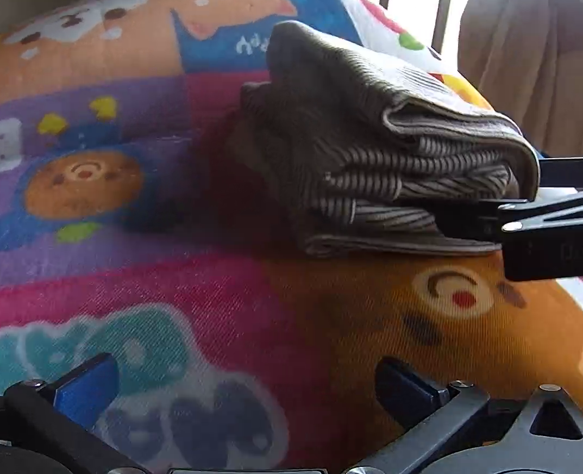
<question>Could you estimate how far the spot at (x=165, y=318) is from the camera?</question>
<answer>Approximately 173 millimeters</answer>
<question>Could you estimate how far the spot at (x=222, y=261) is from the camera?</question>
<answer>Approximately 208 millimeters</answer>
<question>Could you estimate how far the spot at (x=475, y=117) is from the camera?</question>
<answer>Approximately 197 millimeters</answer>
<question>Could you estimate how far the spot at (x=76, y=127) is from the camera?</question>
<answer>Approximately 274 millimeters</answer>
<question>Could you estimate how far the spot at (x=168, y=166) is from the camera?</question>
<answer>Approximately 275 millimeters</answer>
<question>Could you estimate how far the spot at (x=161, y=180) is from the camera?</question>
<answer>Approximately 262 millimeters</answer>
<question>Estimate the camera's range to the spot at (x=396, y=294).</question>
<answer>Approximately 206 millimeters</answer>
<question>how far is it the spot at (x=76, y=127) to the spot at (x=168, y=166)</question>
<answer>Approximately 84 millimeters</answer>
